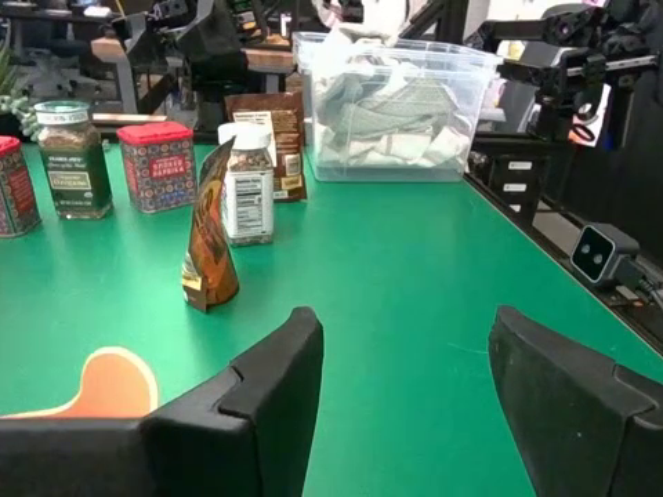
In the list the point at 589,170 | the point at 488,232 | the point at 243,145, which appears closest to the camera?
the point at 243,145

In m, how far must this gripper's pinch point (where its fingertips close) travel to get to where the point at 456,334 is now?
0.234

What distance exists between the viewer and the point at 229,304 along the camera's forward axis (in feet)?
1.165

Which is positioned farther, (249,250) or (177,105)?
(177,105)

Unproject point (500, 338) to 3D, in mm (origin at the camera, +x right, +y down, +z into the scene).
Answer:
(37, 20, 95)

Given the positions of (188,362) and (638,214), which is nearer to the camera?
(188,362)

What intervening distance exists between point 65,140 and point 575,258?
20.01 inches

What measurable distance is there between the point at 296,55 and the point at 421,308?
42.2cm

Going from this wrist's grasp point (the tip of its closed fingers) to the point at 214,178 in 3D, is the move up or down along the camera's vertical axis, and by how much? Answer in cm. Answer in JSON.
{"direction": "up", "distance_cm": 6.8}

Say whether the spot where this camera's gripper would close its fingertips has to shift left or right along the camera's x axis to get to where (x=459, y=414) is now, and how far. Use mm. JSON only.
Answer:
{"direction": "right", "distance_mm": 58}

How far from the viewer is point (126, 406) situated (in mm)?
191

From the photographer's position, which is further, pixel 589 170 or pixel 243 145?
pixel 589 170

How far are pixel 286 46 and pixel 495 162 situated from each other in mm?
394

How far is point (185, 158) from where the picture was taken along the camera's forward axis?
1.624ft

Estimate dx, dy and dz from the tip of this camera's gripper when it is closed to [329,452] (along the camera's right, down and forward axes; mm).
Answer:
(-19, 88, 129)

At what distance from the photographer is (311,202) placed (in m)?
0.538

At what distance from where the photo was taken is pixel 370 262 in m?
0.418

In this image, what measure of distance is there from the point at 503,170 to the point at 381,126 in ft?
1.042

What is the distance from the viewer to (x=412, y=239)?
46.2 centimetres

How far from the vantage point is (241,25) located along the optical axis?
536 millimetres

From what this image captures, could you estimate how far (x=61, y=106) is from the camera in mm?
437

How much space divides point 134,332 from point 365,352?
0.162m

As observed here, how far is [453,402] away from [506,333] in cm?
19.7

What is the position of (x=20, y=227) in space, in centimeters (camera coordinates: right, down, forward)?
(-28.9, -2.0, 43.5)

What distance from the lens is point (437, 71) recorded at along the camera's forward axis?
1.805ft

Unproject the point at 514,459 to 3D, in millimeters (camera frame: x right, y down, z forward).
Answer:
(99, 114, 234)

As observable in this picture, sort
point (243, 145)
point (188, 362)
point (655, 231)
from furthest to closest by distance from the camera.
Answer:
1. point (655, 231)
2. point (243, 145)
3. point (188, 362)
